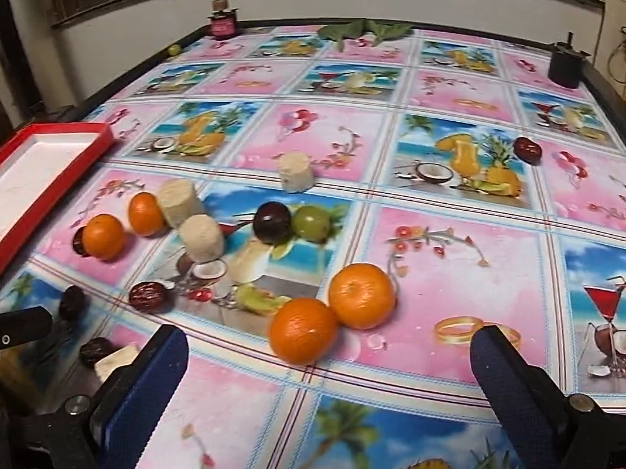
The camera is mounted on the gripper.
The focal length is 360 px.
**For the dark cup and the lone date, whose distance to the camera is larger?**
The more distant is the dark cup.

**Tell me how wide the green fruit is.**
Around 3.0 centimetres, I'd say.

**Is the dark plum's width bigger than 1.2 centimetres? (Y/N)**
Y.

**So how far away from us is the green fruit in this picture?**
24.4 centimetres.

